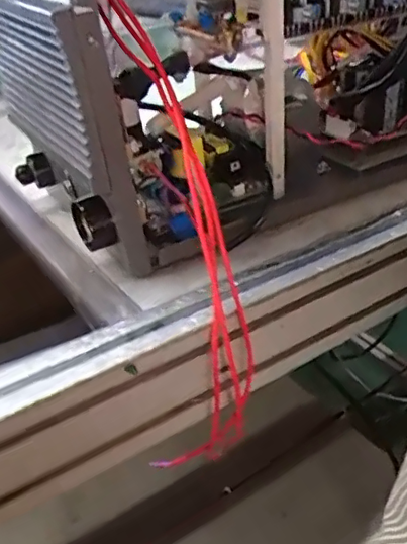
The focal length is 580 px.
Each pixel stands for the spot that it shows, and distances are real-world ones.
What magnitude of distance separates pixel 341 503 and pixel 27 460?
0.699m

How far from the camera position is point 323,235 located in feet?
1.494

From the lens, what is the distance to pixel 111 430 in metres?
0.364

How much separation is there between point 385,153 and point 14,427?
1.407ft

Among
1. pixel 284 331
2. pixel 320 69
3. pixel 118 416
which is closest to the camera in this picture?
pixel 118 416

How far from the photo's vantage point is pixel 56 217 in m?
0.524

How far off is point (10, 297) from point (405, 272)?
1.271 metres

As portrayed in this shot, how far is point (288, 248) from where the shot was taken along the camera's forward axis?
446 mm

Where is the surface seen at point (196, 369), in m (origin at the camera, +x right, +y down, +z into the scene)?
(-0.005, 0.065, 0.381)

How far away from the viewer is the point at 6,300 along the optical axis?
155.0 cm

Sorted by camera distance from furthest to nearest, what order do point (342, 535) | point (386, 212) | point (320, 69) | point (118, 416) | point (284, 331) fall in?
point (342, 535) > point (320, 69) > point (386, 212) > point (284, 331) > point (118, 416)

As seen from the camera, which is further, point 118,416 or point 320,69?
point 320,69

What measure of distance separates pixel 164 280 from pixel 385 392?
1.972ft

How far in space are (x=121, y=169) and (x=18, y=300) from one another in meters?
1.261

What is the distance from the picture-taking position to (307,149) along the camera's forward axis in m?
0.563

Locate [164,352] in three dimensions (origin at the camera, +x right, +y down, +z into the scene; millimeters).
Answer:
(-24, 50, 359)

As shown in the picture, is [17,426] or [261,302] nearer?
[17,426]

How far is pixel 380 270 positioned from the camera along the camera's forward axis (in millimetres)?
453

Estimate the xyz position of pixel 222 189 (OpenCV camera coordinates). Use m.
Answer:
(0.016, -0.068, 0.488)

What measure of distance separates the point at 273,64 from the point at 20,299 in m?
1.254

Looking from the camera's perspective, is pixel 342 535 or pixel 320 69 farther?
pixel 342 535

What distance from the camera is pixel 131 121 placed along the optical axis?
1.411 ft

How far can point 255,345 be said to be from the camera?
40.4 centimetres
